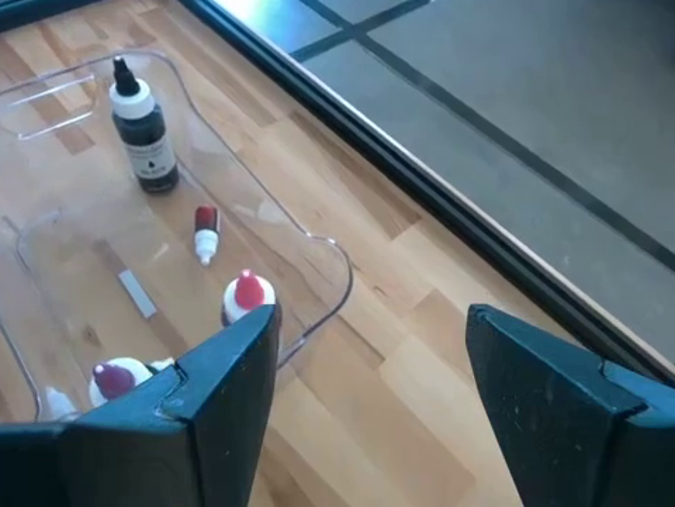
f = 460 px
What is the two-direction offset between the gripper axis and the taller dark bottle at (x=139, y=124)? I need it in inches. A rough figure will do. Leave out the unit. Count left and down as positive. (6, -1)
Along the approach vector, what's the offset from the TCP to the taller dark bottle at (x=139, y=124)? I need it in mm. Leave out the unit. 246
